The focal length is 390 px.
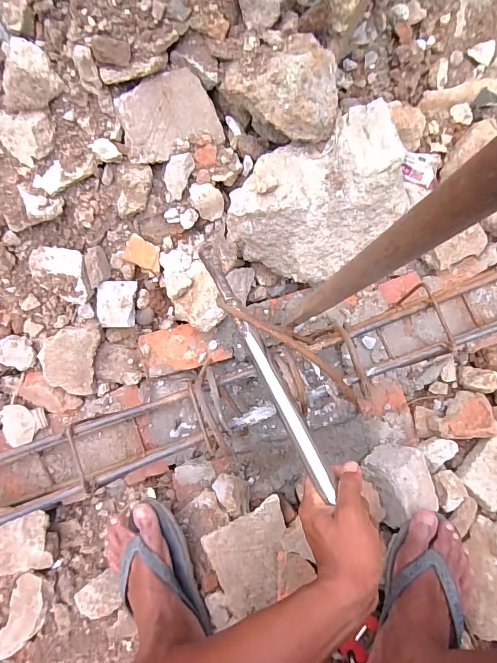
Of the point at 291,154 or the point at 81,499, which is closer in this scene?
the point at 291,154

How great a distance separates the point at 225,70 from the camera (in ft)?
1.75

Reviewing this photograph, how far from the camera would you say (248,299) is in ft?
2.24

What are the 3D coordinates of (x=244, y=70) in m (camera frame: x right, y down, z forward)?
(-0.006, -0.345, 0.515)

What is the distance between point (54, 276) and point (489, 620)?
2.586 ft

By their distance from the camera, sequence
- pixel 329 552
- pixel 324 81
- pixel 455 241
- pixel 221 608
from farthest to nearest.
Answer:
pixel 455 241
pixel 221 608
pixel 324 81
pixel 329 552

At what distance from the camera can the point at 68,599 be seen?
23.03 inches

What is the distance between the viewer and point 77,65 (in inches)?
19.69

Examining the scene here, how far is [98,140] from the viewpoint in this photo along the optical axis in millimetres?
543

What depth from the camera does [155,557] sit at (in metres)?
0.53

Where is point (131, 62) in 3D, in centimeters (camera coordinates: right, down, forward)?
(-15.1, -34.6, 50.1)

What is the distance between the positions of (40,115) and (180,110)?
0.615 feet

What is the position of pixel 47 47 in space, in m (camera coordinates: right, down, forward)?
(-0.259, -0.366, 0.501)

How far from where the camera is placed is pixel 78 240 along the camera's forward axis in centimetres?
61.0

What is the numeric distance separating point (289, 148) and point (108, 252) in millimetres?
325

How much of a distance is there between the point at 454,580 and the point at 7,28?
35.27 inches

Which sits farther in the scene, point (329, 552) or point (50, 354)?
point (50, 354)

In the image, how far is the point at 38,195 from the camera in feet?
1.83

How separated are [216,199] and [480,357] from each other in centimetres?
51.1

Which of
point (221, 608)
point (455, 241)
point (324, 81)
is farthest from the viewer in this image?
point (455, 241)

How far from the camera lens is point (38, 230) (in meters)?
0.60

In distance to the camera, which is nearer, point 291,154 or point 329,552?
point 329,552

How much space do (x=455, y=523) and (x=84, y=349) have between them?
0.62 meters
